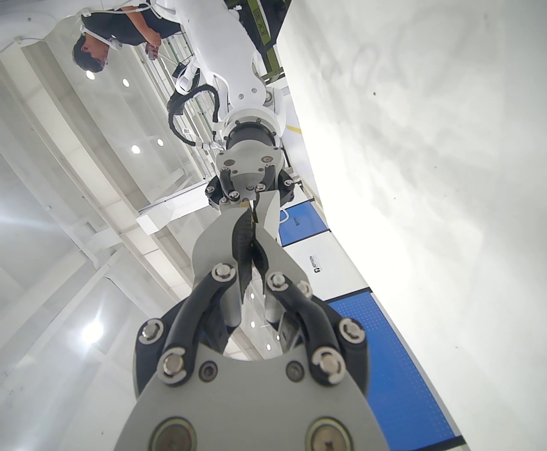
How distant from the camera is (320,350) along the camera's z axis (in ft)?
0.20

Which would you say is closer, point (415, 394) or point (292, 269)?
point (292, 269)

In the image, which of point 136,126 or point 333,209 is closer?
point 333,209

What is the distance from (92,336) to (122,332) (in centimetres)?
44.1

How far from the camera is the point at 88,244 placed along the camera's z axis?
3.10 m

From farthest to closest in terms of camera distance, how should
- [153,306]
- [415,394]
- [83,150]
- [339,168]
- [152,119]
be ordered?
[152,119], [153,306], [83,150], [415,394], [339,168]

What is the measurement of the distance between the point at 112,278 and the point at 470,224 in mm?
4054

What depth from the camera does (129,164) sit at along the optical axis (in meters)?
4.08

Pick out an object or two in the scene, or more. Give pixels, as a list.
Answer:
- key (245, 204)

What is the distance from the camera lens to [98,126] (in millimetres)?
3556

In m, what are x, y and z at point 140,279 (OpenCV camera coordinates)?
(-2.164, 0.929, 3.681)

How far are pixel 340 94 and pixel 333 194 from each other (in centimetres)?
28.0

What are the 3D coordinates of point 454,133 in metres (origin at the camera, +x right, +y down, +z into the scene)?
(0.138, -0.067, 0.134)

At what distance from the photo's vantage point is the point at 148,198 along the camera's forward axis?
438.7 cm

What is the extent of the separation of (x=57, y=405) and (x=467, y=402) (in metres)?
3.62

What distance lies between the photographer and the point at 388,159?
23.0 cm

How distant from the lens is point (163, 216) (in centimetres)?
392.7

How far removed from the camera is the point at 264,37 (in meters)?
1.30
